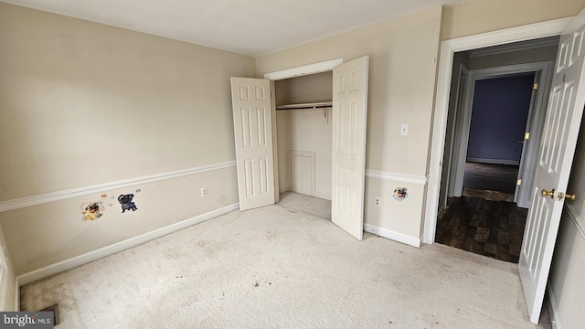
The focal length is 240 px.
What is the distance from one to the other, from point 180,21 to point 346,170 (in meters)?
2.28

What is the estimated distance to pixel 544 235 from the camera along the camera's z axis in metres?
1.58

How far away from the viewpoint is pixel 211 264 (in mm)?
2340

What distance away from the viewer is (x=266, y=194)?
3.84 metres

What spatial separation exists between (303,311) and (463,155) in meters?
3.68

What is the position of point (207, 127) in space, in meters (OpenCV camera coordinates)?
(-1.12, -0.49, 3.21)

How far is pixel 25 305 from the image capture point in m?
1.86

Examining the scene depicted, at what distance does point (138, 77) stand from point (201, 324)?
7.97 ft

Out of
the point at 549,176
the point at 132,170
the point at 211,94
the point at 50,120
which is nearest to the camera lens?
the point at 549,176

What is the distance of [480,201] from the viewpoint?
390cm

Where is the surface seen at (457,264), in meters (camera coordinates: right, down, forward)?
(1.52, 0.92, 2.24)

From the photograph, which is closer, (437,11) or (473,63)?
(437,11)

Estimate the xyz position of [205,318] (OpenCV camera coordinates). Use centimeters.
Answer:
(-62, 110, 172)

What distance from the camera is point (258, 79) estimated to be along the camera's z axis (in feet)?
11.4

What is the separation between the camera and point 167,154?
2.87 m

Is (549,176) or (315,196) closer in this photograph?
(549,176)

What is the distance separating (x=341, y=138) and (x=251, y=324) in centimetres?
202

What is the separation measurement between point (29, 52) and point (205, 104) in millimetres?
1551

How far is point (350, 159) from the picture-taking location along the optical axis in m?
2.73

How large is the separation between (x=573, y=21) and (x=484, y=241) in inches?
83.4

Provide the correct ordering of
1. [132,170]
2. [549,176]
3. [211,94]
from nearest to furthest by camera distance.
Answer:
1. [549,176]
2. [132,170]
3. [211,94]

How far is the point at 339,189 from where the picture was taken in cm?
298

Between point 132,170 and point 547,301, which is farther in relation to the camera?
point 132,170
